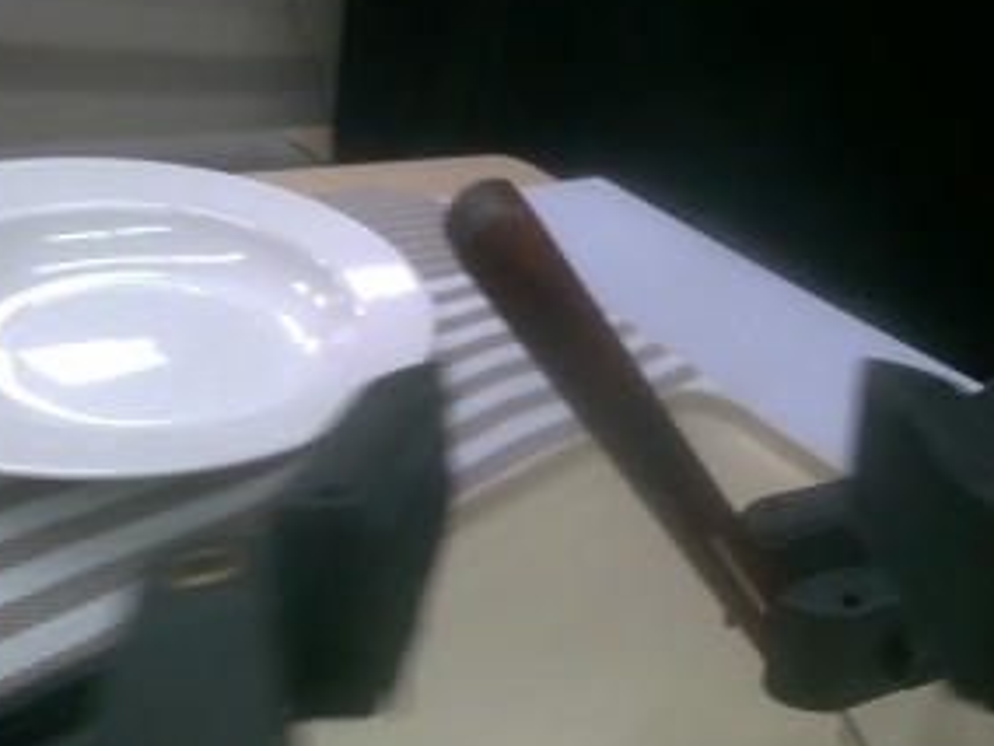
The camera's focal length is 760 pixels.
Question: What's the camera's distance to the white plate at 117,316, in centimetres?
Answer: Looks like 30.6 cm.

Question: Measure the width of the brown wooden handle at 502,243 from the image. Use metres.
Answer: Somewhere near 0.010 m.

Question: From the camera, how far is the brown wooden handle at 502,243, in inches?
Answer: About 3.5 in from the camera.

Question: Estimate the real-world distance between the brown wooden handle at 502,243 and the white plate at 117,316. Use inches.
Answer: Estimated: 11.0 in.

